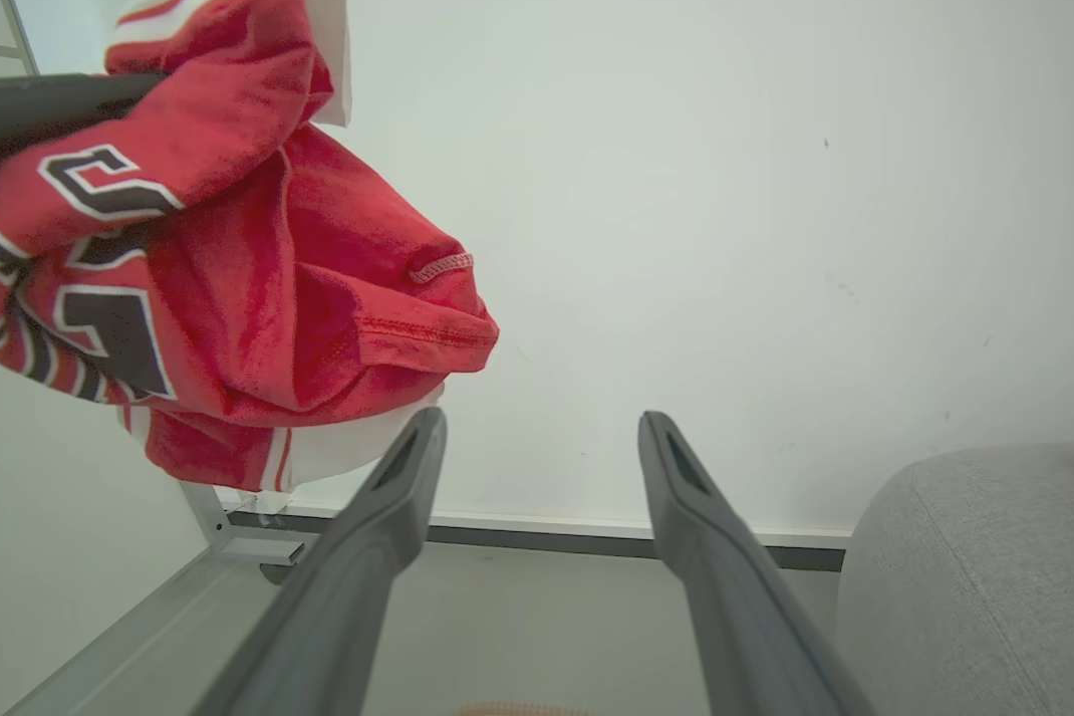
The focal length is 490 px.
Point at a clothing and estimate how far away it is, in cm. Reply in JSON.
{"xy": [203, 277], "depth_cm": 15.8}
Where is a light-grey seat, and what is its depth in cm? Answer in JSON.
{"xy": [1015, 583], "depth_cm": 28.0}
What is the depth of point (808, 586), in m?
0.707
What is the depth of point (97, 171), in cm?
14.0
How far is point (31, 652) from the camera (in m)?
0.642
